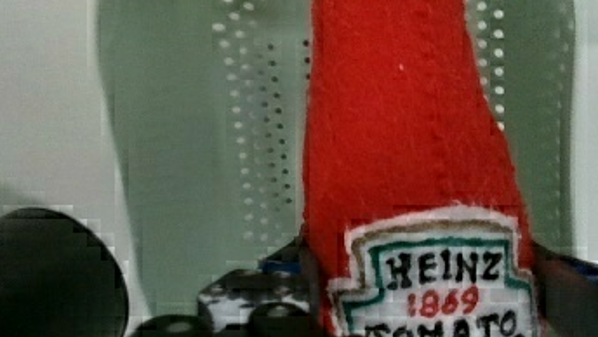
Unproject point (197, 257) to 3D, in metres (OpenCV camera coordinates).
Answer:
(-0.050, 0.044, 0.265)

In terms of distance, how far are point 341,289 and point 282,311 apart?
0.036 meters

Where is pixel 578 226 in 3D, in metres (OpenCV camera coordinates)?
(0.145, 0.030, 0.279)

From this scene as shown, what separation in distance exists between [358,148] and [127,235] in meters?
0.154

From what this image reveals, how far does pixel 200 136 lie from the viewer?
260 millimetres

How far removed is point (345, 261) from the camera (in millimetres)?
142

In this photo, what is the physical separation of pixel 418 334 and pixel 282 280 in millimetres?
39

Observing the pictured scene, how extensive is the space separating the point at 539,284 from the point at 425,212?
0.141 ft

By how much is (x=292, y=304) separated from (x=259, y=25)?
0.174 m

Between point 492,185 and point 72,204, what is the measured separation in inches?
7.46

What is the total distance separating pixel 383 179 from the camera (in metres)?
0.145

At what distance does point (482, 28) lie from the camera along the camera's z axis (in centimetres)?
25.6

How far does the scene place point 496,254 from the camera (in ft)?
0.464

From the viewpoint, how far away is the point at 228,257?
10.50 inches

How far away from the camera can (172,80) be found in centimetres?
25.5

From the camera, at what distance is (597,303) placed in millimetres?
125

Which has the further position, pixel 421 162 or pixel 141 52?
pixel 141 52

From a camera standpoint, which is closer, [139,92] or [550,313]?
[550,313]

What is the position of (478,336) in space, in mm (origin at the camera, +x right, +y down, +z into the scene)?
(46, 43, 139)

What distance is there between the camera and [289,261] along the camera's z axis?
0.139 m
